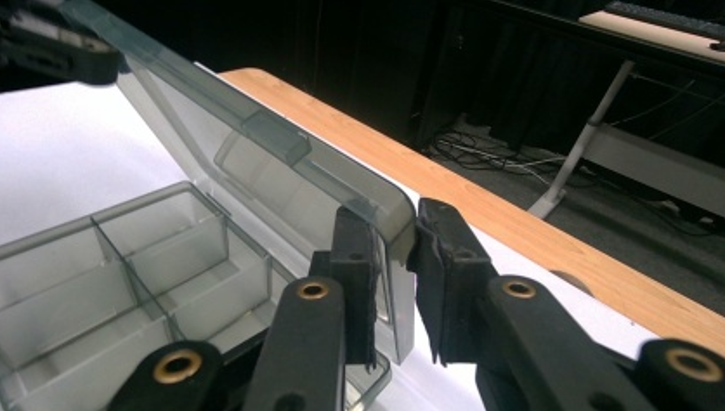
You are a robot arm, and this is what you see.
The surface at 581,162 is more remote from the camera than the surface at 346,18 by forty-eight centimetres.
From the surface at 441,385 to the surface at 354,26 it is one hundred forty-two centimetres.
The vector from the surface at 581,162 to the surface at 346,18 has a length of one hundred thirty-two centimetres.
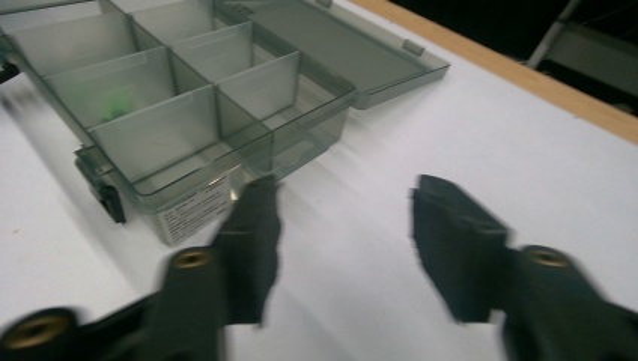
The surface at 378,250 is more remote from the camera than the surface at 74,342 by twelve centimetres.
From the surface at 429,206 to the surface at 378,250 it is nine centimetres.
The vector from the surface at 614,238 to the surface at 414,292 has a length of fourteen centimetres.
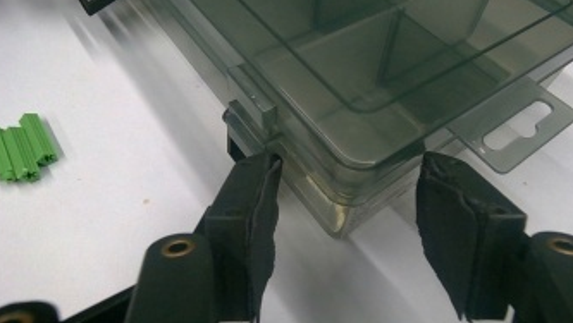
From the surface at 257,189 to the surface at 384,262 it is seven centimetres.
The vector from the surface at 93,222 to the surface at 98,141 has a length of four centimetres.
